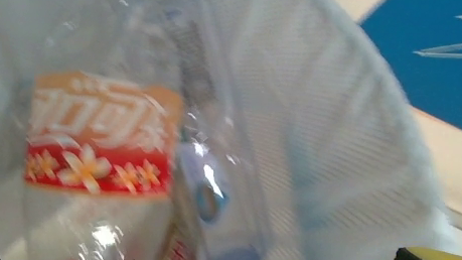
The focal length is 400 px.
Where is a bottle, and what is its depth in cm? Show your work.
Pixel: (108, 104)
Edges: (30, 123), (177, 138)
Size in the image = √((177 - 30)² + (138 - 123)²) = 148 px
Real size ≈ 5.7 cm
Depth = focal length × real size / size in the image = 400 × 5.7 / 148 = 15.4 cm
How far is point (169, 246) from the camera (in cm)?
24.2
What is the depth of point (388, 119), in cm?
17.8
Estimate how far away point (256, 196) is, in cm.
27.3
